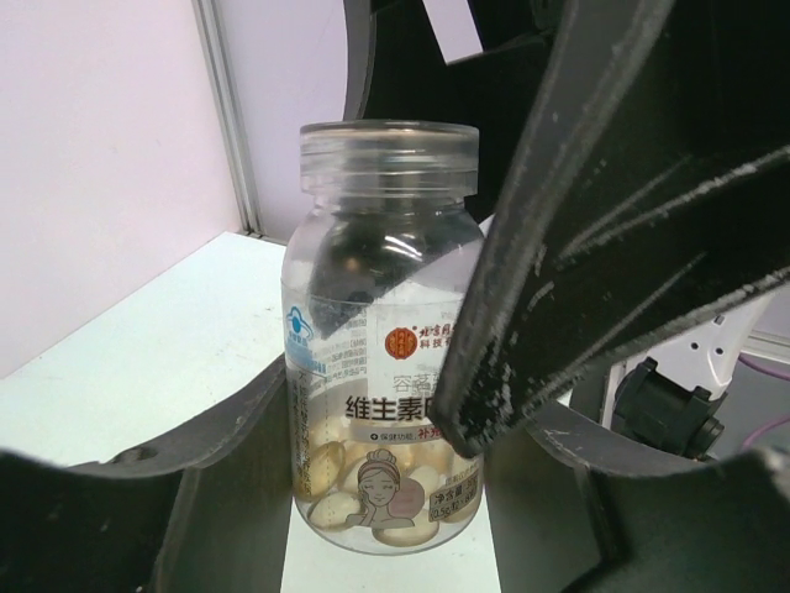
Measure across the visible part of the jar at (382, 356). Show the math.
Real size ≈ 9.9 cm
Endpoints: (382, 121), (382, 554)
Size in the image = 554 − 121 = 433 px
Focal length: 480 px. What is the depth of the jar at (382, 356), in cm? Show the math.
Distance = focal length × real size / size in the image = 480 × 9.9 / 433 = 11.0 cm
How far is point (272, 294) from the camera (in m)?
0.80
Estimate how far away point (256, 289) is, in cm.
81.1
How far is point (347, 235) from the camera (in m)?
0.11
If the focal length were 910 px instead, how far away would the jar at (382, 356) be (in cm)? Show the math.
Distance = focal length × real size / size in the image = 910 × 9.9 / 433 = 20.8 cm
